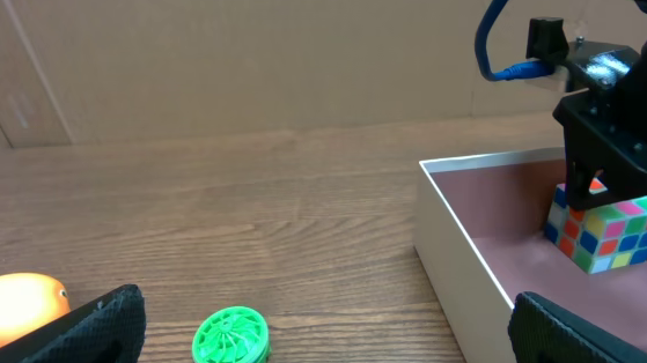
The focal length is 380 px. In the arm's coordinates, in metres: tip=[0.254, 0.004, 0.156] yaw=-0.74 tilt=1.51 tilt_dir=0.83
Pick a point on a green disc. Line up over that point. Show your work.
Green disc: at (232, 336)
Where the gripper would land: below the image
Offset right in the image ≈ -0.073 m
Offset up in the image ≈ 0.096 m
Image right, in the arm's axes = (cos(yaw), sin(yaw)) = (cos(-0.74), sin(-0.74)) = (0.738, -0.674)
Image up, in the arm's axes = (-sin(yaw), cos(yaw)) = (0.674, 0.738)
Move = offset right × image right + offset up × image up = -0.073 × (0.738, -0.674) + 0.096 × (0.674, 0.738) = (0.011, 0.120) m
Goal = tip + move = (0.254, 0.004) + (0.011, 0.120) = (0.265, 0.124) m
Distance to move = √(0.011² + 0.120²) = 0.121 m
Lined up already (within 0.02 m)? 0.121 ≥ 0.02, so no
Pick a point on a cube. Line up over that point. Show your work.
Cube: at (604, 235)
Where the gripper would land: below the image
Offset right in the image ≈ 0.208 m
Offset up in the image ≈ 0.163 m
Image right, in the arm's axes = (cos(yaw), sin(yaw)) = (cos(-0.74), sin(-0.74)) = (0.738, -0.674)
Image up, in the arm's axes = (-sin(yaw), cos(yaw)) = (0.674, 0.738)
Move = offset right × image right + offset up × image up = 0.208 × (0.738, -0.674) + 0.163 × (0.674, 0.738) = (0.263, -0.020) m
Goal = tip + move = (0.254, 0.004) + (0.263, -0.020) = (0.517, -0.016) m
Distance to move = √(0.263² + (-0.020)²) = 0.264 m
Lined up already (within 0.02 m)? 0.264 ≥ 0.02, so no
